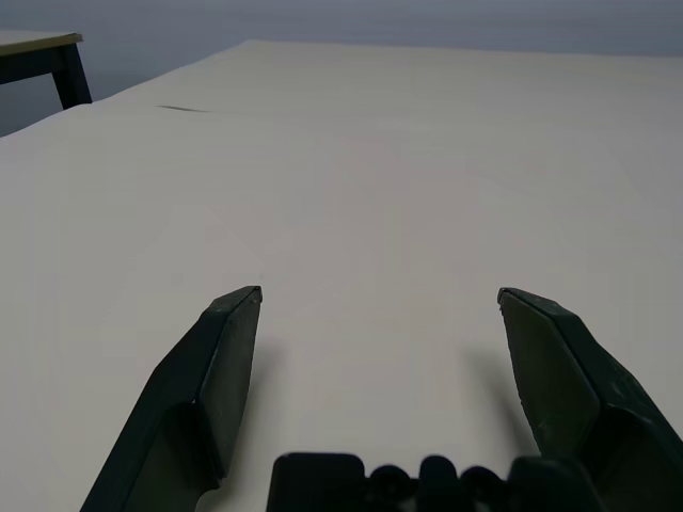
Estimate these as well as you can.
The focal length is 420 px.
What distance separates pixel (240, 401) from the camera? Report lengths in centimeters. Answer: 10 centimetres.
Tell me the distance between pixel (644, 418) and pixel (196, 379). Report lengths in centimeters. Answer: 8 centimetres.
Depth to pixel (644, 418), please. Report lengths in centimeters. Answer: 7 centimetres.
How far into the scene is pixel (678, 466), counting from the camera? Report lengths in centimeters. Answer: 6 centimetres.
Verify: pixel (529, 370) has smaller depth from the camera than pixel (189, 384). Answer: Nope.
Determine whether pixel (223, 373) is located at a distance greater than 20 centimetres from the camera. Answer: Nope.
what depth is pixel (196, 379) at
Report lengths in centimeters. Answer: 8 centimetres.
